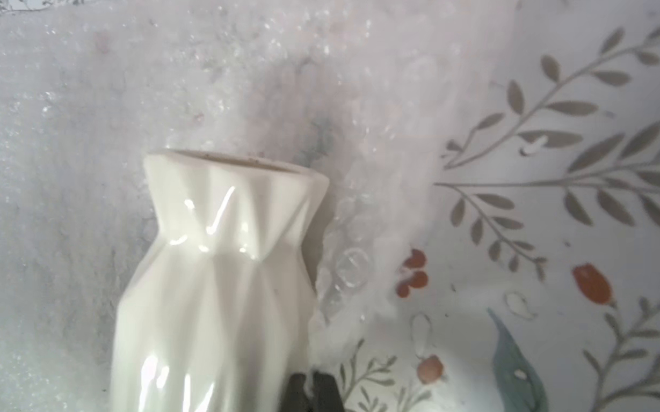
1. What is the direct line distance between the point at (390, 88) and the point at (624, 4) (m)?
around 0.058 m
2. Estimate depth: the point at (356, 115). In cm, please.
around 12.2 cm
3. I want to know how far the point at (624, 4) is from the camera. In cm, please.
around 8.6 cm
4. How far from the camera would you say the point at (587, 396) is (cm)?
around 9.5 cm
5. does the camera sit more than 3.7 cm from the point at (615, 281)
yes
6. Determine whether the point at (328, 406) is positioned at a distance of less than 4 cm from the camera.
no
